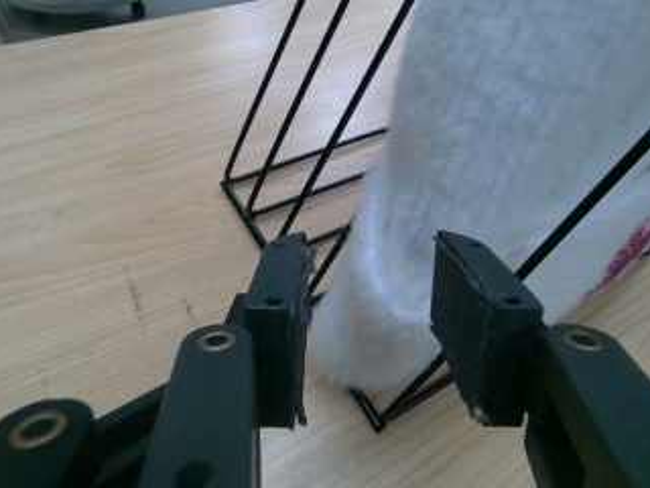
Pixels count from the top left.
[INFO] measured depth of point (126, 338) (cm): 20
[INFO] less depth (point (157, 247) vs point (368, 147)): point (157, 247)
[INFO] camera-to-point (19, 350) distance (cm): 19
